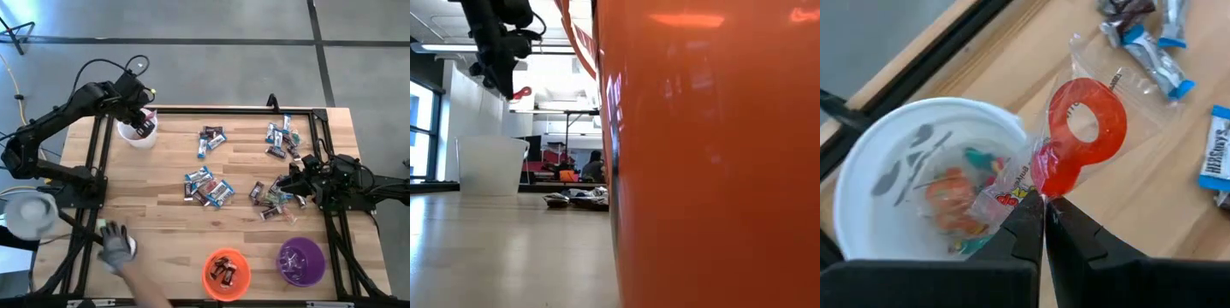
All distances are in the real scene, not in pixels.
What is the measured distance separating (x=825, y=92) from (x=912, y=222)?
6.40 inches

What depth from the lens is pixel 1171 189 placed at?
1.023ft

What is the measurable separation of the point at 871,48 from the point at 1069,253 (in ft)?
4.468

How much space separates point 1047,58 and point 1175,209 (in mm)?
219

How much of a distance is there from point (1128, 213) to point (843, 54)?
1311mm

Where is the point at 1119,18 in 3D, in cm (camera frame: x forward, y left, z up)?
(31.3, -10.4, 14.9)

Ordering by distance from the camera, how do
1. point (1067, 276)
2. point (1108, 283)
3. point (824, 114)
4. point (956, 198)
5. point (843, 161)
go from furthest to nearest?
1. point (824, 114)
2. point (843, 161)
3. point (956, 198)
4. point (1067, 276)
5. point (1108, 283)

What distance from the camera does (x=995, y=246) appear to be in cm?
6.4

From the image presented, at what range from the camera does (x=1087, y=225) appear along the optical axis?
2.99 inches

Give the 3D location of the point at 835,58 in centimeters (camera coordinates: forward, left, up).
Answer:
(115.8, 79.3, 40.0)

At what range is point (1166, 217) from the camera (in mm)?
309

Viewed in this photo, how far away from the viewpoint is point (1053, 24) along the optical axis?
1.053 ft

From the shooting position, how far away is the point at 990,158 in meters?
0.260

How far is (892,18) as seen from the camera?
118.3cm

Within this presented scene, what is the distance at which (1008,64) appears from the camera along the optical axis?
1.036ft

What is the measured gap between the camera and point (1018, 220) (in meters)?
0.077

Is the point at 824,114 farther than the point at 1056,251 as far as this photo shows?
Yes

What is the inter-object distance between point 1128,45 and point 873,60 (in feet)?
3.828

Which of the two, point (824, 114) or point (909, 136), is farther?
point (824, 114)

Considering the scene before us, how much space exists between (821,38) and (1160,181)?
141.3cm

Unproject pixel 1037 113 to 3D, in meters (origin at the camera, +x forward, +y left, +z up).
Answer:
(0.312, -0.013, 0.045)

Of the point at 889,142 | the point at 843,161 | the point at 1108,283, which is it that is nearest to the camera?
the point at 1108,283
